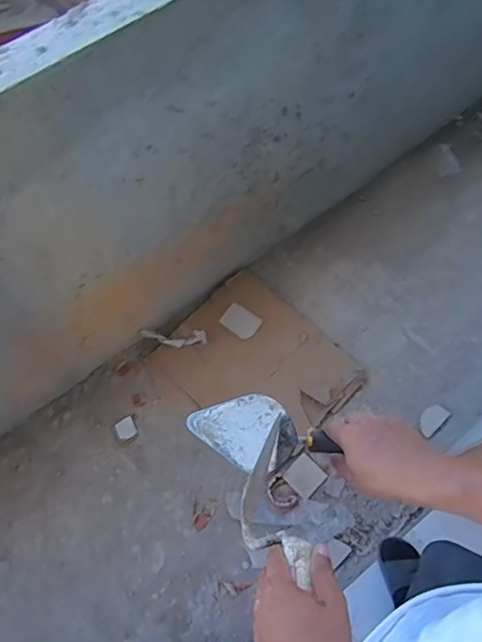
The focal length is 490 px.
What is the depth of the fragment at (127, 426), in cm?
156.8
